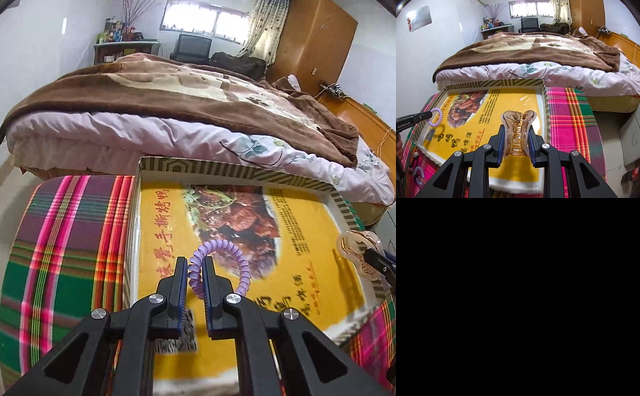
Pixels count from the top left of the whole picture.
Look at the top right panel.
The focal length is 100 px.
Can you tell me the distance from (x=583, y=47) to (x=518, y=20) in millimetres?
1978

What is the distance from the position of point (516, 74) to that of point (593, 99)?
1.490 ft

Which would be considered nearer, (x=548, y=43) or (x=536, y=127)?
(x=536, y=127)

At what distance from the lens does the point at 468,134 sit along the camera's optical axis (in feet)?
0.572

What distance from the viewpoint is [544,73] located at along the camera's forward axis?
1.429ft

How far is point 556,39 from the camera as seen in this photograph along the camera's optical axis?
1.063m

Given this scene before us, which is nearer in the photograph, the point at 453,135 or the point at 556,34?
the point at 453,135

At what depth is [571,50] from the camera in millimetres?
679

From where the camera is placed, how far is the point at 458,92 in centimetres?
29.1

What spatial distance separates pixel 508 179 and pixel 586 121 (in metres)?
0.188

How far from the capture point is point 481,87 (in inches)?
10.70

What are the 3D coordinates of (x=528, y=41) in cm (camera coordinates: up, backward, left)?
(58.4, -87.5, -10.7)

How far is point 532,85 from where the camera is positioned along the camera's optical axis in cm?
24.6

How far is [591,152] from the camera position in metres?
0.121

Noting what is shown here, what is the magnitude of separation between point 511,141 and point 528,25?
2.651 metres

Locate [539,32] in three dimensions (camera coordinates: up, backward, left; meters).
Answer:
(1.203, -1.436, -0.383)

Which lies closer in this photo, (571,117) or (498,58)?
(571,117)
